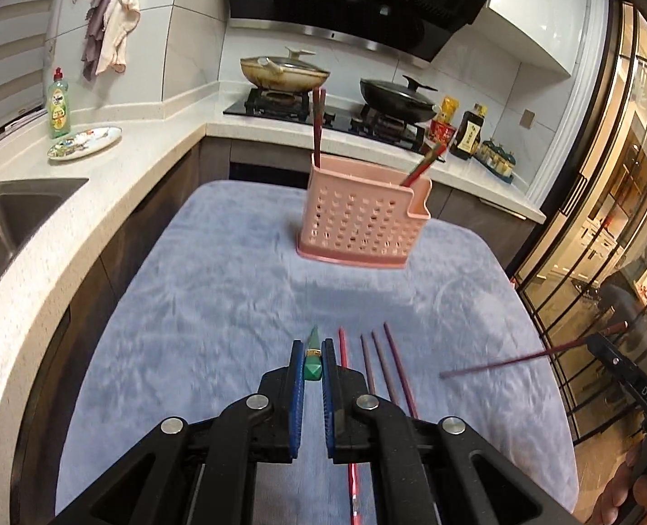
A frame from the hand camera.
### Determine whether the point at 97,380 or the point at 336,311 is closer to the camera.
The point at 97,380

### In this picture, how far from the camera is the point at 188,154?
Approx. 59.0 centimetres

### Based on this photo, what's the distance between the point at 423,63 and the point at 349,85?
Approx. 36.7 centimetres

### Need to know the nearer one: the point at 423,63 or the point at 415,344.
The point at 415,344

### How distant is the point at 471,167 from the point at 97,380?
Approx. 129.9 centimetres

